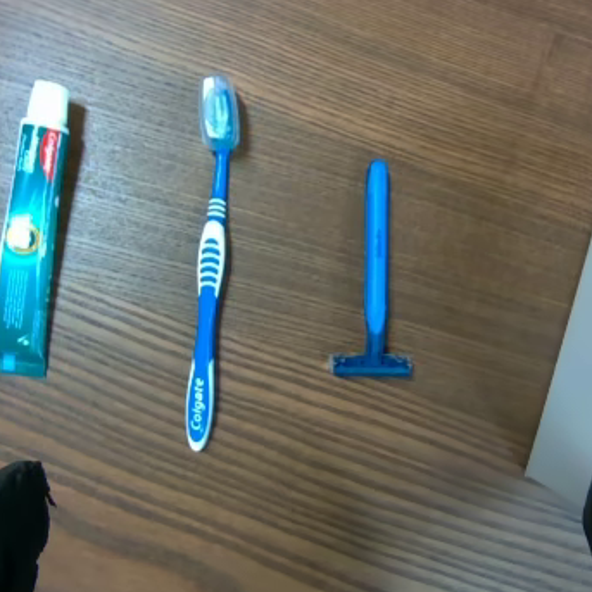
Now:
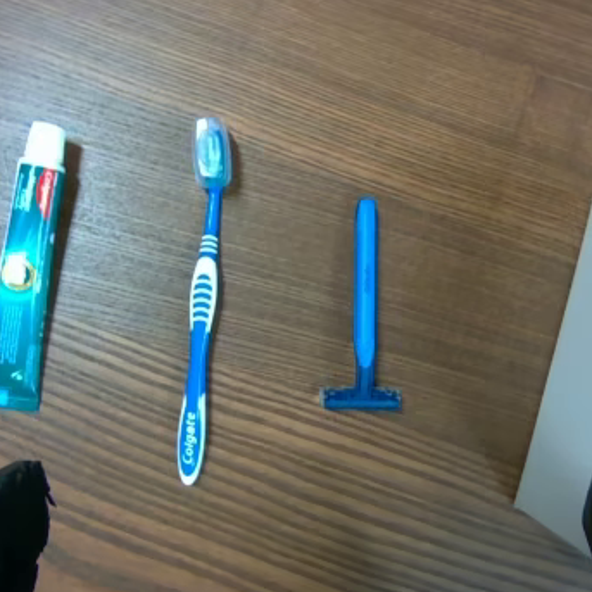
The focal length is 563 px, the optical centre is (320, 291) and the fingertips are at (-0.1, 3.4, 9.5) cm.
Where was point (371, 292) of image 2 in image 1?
[382, 259]
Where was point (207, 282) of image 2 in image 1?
[215, 247]
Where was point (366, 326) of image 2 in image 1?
[377, 293]
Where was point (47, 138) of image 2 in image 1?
[50, 99]
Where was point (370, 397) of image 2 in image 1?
[380, 364]
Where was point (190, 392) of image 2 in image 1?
[198, 359]
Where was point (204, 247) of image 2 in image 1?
[212, 211]
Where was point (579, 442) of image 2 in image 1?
[588, 421]
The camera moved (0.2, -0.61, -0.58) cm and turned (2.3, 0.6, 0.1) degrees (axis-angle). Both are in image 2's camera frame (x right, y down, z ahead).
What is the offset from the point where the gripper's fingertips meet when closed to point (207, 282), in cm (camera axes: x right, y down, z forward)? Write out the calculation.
In image 1: (215, 247)
Lens distortion: small
With the camera's turn undone = (215, 247) rotated by (-2.3, -0.6, -0.1) degrees = (209, 270)
Parallax in y = 270 − 282 = -12 px
Pixels from centre = 270 − 291 = -21 px
Depth = (focal length × move down − pixels from centre × move ahead) ÷ parallax = (563 × (-0.61) − (-21) × (-0.58)) ÷ (-12) = (-343.43 − 12.18) ÷ (-12) = -355.61 ÷ (-12) = 29.6 cm
Right of the camera = (x − centre x) × depth ÷ focal length = (207 − 320) × 29.6 ÷ 563 = -5.9 cm
Down from the camera = (y − centre y) × depth ÷ focal length = (282 − 291) × 29.6 ÷ 563 = -0.5 cm
From the fingertips = (right, down, depth) − fingertips = (-5.9, -0.5, 29.6) − (-0.1, 3.4, 9.5) = (-5.8, -3.9, 20.1) cm
Between the fingers? no
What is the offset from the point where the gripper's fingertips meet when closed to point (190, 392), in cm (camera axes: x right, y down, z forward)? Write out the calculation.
In image 1: (198, 359)
Lens distortion: small
With the camera's turn undone = (198, 359) rotated by (-2.3, -0.6, -0.1) degrees = (191, 382)
Parallax in y = 382 − 392 = -10 px
Pixels from centre = 382 − 291 = 91 px
Depth = (focal length × move down − pixels from centre × move ahead) ÷ parallax = (563 × (-0.61) − 91 × (-0.58)) ÷ (-10) = (-343.43 − (-52.78)) ÷ (-10) = -290.65 ÷ (-10) = 29.1 cm
Right of the camera = (x − centre x) × depth ÷ focal length = (190 − 320) × 29.1 ÷ 563 = -6.7 cm
Down from the camera = (y − centre y) × depth ÷ focal length = (392 − 291) × 29.1 ÷ 563 = 5.2 cm
From the fingertips = (right, down, depth) − fingertips = (-6.7, 5.2, 29.1) − (-0.1, 3.4, 9.5) = (-6.6, 1.8, 19.6) cm
Between the fingers? no
